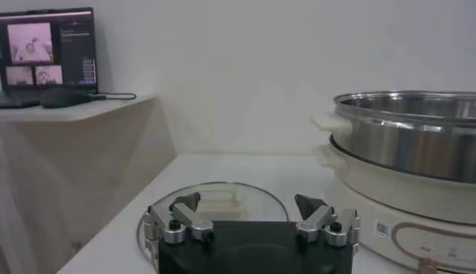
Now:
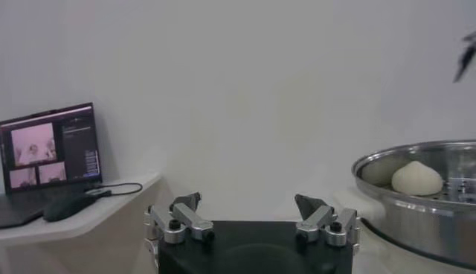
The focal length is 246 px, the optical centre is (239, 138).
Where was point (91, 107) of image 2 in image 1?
[91, 13]
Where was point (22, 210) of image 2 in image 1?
[20, 99]
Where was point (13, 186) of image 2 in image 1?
[9, 83]
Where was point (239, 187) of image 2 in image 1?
[228, 116]
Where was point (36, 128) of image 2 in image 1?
[33, 26]
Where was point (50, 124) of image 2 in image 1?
[47, 24]
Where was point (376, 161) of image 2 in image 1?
[359, 100]
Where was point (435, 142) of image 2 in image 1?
[418, 91]
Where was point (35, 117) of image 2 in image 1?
[32, 14]
